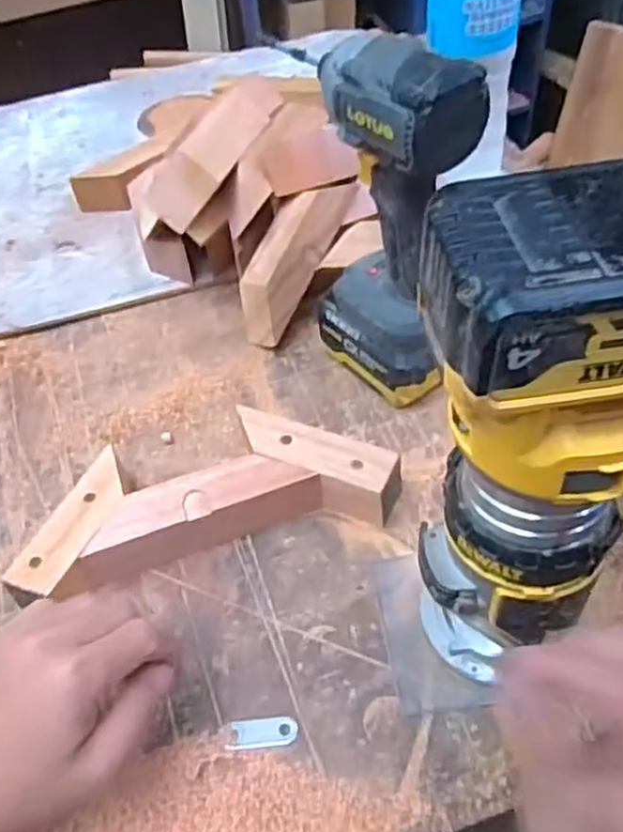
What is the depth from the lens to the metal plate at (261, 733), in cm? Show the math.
Edge pixels: (227, 738), (299, 730)
Physical size across the view: about 4.1 cm
Apparent size = sqrt((299 - 227)^2 + (738 - 730)^2) = 72 px
Focal length: about 710 px
Depth = focal length * physical size / apparent size = 710 * 4.1 / 72 = 40.4 cm
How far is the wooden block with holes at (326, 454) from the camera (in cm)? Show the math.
Edge pixels: (245, 433), (402, 485)
Physical size across the view: about 11.5 cm
Apparent size = sqrt((402 - 245)^2 + (485 - 433)^2) = 165 px
Depth = focal length * physical size / apparent size = 710 * 11.5 / 165 = 49.5 cm
